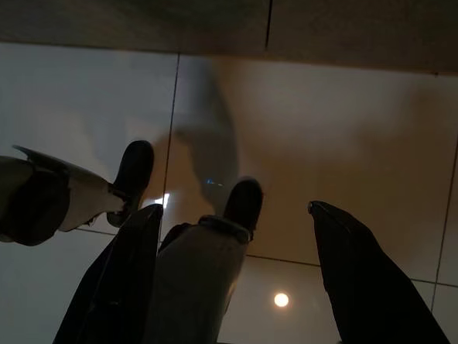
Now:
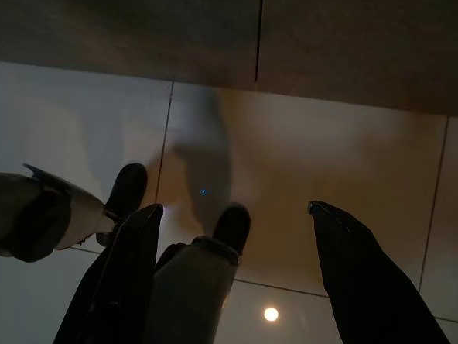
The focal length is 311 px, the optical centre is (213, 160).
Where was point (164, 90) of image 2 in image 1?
[170, 64]
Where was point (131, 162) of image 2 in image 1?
[137, 139]
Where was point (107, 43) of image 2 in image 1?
[112, 8]
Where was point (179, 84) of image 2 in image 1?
[186, 56]
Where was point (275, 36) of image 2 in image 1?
out of view
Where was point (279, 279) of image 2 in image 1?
[293, 254]
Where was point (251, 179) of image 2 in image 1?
[261, 153]
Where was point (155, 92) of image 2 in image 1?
[160, 68]
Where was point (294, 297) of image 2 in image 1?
[308, 272]
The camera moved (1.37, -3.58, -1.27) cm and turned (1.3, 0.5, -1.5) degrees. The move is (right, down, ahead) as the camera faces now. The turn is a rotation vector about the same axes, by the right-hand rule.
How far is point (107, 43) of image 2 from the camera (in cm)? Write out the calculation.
In image 1: (112, 8)
Lens distortion: small
Without the rotation = (112, 8) rotated by (-1.3, -0.5, 1.5) degrees = (114, 14)
Parallax in y = 14 - 43 = -29 px
Pixels from centre = 14 - 160 = -146 px
Depth = (focal length * move down - pixels from centre * move ahead) / parallax = (311 * (-3.58) - (-146) * (-1.27)) / (-29) = (-1113.38 - 185.42) / (-29) = -1298.8 / (-29) = 44.8 cm
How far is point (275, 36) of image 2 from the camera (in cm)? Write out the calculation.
In image 1: out of view, so can't triangulate
Estimated depth ~ 35.0 cm
